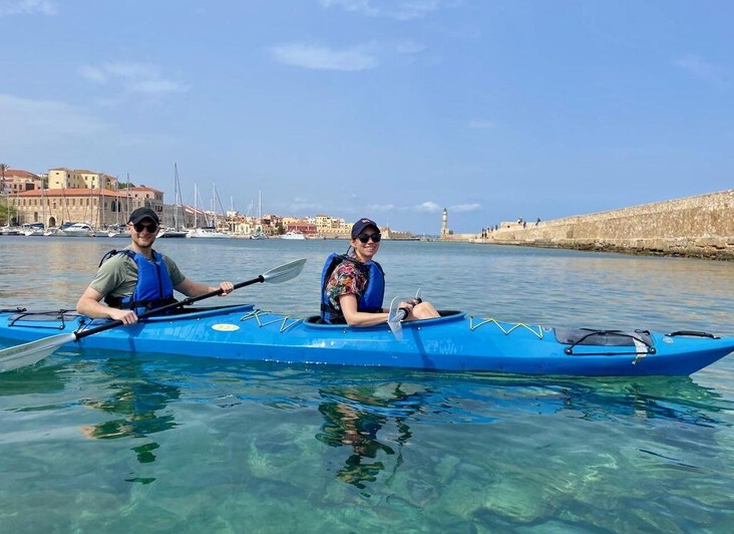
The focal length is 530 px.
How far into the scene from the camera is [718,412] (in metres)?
4.66

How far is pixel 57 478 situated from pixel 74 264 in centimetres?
2277

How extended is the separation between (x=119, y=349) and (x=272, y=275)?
2.09m

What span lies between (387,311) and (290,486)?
3205mm

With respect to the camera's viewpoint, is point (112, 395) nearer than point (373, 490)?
No

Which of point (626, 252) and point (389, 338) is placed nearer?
point (389, 338)

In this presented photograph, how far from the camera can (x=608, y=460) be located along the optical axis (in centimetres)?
364

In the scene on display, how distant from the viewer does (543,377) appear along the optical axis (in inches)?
217

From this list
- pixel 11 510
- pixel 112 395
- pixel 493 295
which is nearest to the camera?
pixel 11 510

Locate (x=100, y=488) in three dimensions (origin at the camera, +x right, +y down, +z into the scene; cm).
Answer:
(-157, 131, 312)

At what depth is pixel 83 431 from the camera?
3961mm

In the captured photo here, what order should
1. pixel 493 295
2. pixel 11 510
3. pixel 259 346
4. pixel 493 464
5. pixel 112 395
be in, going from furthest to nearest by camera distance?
1. pixel 493 295
2. pixel 259 346
3. pixel 112 395
4. pixel 493 464
5. pixel 11 510

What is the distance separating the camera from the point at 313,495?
3085 mm

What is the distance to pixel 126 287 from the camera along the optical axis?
231 inches

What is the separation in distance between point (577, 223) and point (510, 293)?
44.1 meters

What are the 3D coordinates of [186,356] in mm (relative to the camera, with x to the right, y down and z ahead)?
(-2084, 1035, 6083)

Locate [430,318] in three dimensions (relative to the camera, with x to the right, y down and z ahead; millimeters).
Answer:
(692, 563, 5748)

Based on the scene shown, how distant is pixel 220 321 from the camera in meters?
6.26

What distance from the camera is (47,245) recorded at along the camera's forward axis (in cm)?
4436

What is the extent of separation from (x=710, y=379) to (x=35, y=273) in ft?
63.5

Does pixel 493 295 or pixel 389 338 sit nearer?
pixel 389 338

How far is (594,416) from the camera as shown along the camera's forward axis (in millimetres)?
4495

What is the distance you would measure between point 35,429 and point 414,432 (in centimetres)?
287
